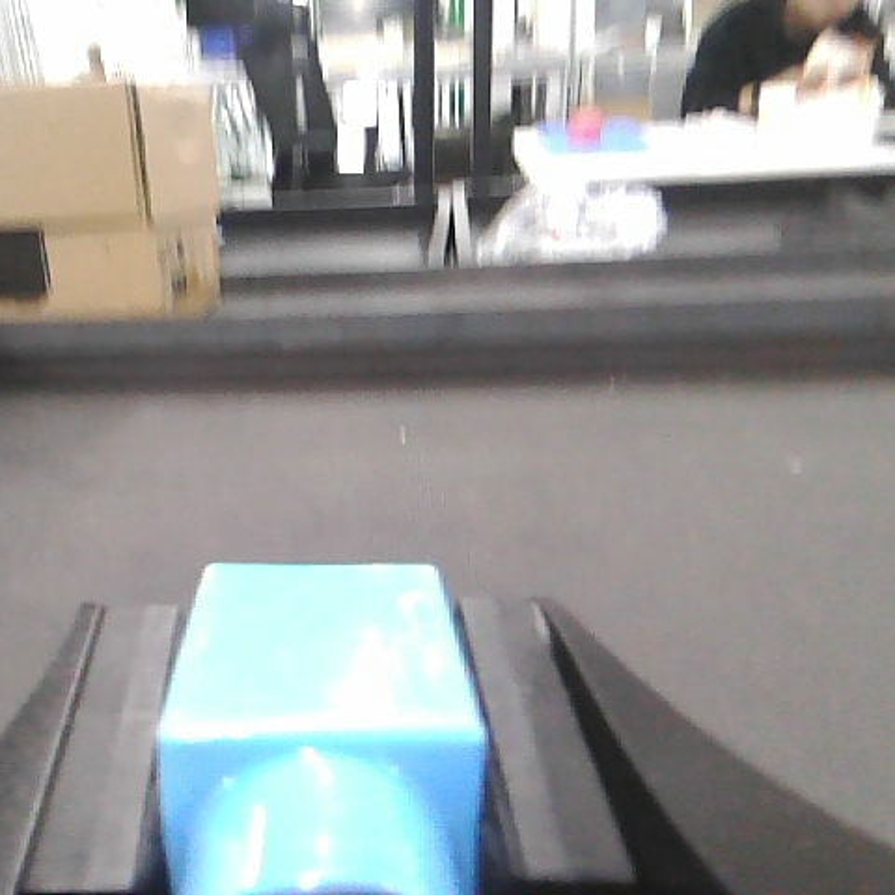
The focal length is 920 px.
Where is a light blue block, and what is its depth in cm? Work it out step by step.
Location: (323, 737)
Edge pixels: (159, 729), (483, 729)
Size in the image = 483 - 159 = 324 px
Actual size ≈ 2.9 cm
Distance from the camera = focal length × actual size / size in the image = 920 × 2.9 / 324 = 8.2 cm
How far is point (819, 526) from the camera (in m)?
0.624
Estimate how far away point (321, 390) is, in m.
0.899
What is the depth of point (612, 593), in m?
0.577
